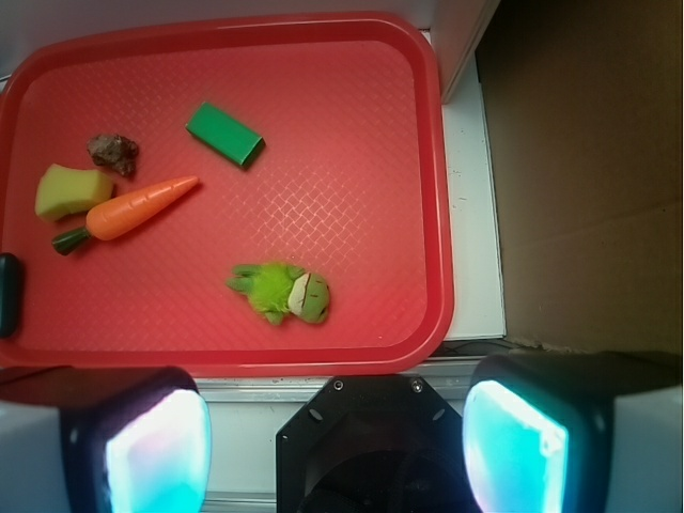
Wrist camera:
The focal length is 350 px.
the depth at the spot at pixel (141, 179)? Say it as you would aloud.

Thirty centimetres

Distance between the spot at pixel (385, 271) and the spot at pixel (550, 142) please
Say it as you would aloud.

Fifteen centimetres

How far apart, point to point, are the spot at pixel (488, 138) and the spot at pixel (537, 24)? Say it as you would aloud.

Ten centimetres

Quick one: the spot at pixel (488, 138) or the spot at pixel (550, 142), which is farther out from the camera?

The spot at pixel (488, 138)

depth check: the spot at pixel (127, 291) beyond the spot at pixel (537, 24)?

Yes

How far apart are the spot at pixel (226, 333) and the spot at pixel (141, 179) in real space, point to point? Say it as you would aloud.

Sixteen centimetres

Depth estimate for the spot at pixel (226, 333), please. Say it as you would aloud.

Twenty-nine centimetres

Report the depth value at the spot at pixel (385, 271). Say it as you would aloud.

Twenty-nine centimetres

